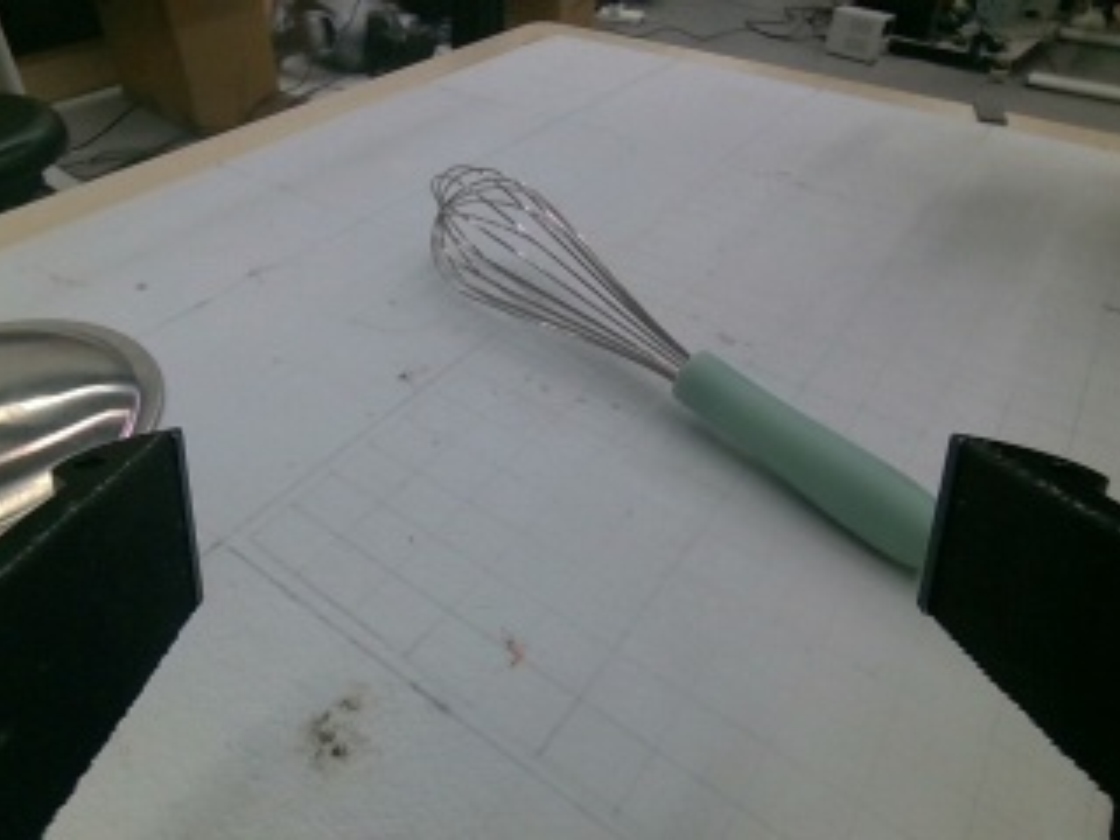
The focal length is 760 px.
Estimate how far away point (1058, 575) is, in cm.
7.4
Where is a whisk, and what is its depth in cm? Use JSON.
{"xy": [512, 253], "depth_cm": 40.4}
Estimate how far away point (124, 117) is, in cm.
229.1
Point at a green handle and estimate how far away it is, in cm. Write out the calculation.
Pixel: (855, 488)
Opposite edges: (792, 481), (829, 430)
Apparent size = sqrt((829 - 792)**2 + (481 - 430)**2) = 63 px
True size ~ 2.2 cm
Distance = focal length * true size / apparent size = 760 * 2.2 / 63 = 26.5 cm
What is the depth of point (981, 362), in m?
0.335
